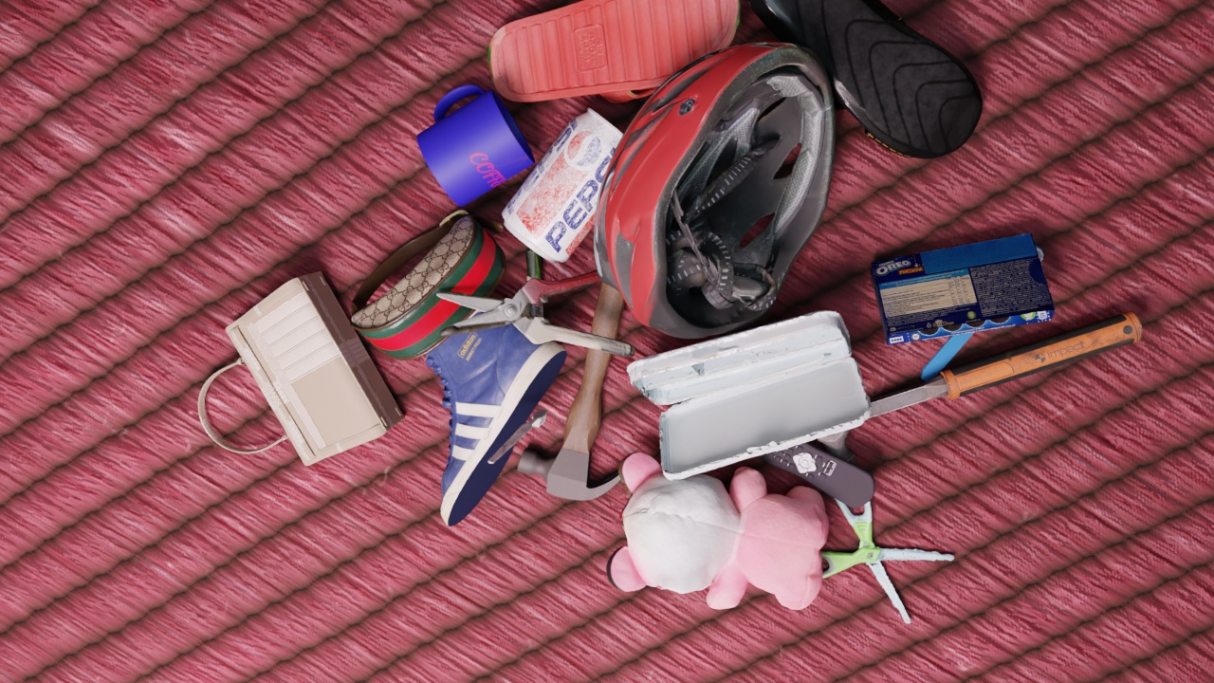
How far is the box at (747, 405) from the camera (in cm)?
81.3
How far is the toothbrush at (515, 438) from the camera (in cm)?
79.5
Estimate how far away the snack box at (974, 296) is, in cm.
82.6
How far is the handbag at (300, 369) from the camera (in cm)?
90.6
